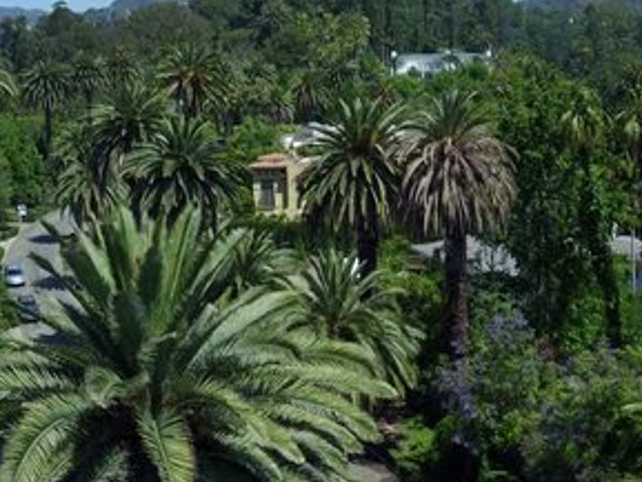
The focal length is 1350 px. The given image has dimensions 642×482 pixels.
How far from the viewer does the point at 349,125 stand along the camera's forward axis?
4391cm

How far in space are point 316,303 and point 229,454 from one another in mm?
19040

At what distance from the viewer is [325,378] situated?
1769cm

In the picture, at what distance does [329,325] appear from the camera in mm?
35808

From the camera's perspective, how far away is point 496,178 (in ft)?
142

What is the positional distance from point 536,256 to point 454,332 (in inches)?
274

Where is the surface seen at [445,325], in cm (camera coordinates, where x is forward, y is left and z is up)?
(4632, -427, -291)

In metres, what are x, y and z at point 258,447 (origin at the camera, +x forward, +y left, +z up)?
(17.01, 0.77, -2.58)

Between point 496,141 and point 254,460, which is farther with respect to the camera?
point 496,141

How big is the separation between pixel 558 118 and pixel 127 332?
36351 millimetres

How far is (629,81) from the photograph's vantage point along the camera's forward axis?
6429cm

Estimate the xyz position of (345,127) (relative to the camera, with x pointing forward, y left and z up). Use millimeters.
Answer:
(44078, -801, 3684)

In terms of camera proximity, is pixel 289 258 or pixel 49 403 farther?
pixel 289 258

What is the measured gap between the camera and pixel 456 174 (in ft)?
140

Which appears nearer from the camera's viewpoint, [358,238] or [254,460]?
[254,460]

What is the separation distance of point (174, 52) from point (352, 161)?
25.7m

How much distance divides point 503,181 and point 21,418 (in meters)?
28.5

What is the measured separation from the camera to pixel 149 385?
1684 cm

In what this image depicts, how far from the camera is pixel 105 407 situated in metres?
16.3

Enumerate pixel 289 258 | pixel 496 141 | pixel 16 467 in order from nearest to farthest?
pixel 16 467
pixel 289 258
pixel 496 141

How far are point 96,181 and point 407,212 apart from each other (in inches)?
795

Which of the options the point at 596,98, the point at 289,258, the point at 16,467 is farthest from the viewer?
the point at 596,98

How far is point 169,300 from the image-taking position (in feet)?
58.2
